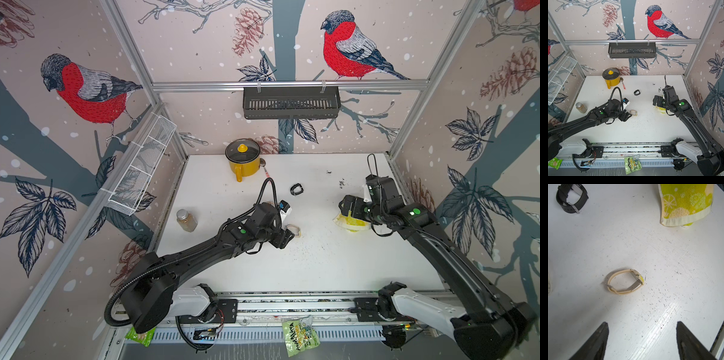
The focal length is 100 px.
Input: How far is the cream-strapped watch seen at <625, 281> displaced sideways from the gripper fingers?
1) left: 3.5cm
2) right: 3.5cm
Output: 1)
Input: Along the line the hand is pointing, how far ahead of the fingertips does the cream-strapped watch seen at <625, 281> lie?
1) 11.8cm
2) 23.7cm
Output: 1)
